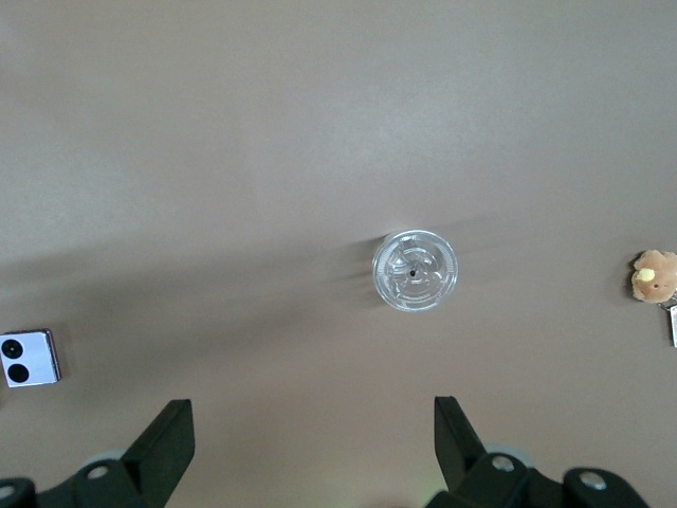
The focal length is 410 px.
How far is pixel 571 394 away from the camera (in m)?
0.653

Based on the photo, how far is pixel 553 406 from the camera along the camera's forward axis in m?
0.657

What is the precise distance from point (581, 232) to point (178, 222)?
0.600 m

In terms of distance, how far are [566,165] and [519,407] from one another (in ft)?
1.261

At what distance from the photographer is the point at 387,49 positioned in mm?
563

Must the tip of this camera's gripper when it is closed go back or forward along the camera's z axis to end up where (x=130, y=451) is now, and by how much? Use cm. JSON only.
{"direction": "back", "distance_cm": 4.4}

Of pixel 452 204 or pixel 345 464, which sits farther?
pixel 345 464

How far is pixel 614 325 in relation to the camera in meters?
0.633

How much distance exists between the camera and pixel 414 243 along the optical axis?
0.477 meters

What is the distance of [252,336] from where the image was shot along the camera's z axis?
0.633 meters

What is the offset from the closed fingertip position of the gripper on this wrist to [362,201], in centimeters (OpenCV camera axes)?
(4.2, -13.9, 43.5)

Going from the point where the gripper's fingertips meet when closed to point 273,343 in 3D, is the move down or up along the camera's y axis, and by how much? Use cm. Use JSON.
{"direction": "down", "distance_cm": 7.6}

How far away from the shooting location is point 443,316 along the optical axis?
63.0 centimetres

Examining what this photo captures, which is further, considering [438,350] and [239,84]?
[438,350]

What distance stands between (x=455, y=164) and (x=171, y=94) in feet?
1.360

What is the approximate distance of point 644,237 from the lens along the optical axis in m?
0.609

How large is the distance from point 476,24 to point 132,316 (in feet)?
2.155

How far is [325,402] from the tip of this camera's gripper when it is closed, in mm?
519

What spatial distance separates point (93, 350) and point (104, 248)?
0.166 meters

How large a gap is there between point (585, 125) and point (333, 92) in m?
0.363

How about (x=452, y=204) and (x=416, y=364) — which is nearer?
(x=452, y=204)

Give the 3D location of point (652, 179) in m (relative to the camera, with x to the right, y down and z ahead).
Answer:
(0.456, -0.112, 0.594)

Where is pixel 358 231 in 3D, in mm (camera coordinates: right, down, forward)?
(25, -36, 606)

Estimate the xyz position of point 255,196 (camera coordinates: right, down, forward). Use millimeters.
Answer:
(-125, -86, 597)

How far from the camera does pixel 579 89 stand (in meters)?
0.572
